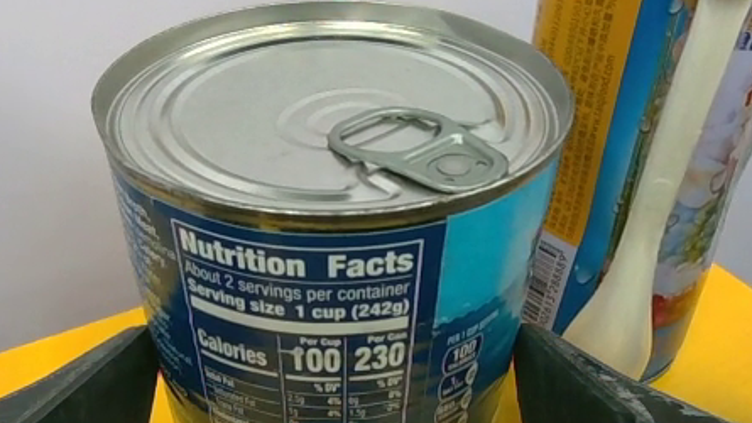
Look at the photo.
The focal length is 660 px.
Q1. Robot hand: nearer to the tin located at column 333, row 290 or to the tall can?
[1] the tin
[2] the tall can
A1. 1

